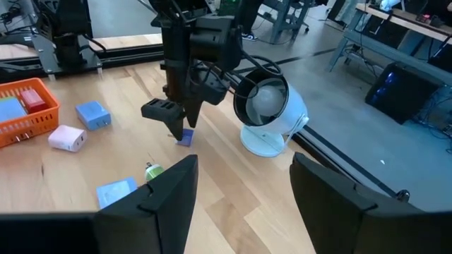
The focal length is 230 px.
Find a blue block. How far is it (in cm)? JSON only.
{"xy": [94, 116], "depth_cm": 45.4}
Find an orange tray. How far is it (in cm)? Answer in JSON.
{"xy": [29, 126], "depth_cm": 39.4}
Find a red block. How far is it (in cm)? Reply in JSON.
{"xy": [35, 104], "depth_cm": 42.4}
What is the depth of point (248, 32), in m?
3.450
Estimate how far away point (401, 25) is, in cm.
248.9
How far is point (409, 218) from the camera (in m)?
0.046
